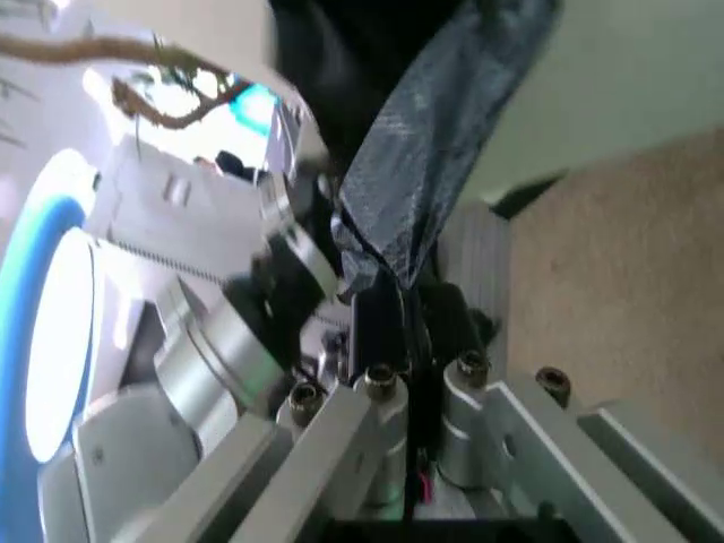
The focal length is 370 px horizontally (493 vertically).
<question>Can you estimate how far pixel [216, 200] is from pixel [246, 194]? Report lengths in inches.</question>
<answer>~3.9 inches</answer>
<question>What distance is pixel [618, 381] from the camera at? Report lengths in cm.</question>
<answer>~52.5 centimetres</answer>
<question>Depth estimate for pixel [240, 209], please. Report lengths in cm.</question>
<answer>~127.2 centimetres</answer>
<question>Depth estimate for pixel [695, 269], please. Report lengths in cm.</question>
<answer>~46.8 centimetres</answer>
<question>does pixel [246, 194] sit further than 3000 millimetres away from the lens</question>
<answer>No</answer>
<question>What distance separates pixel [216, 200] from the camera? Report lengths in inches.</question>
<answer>~49.5 inches</answer>
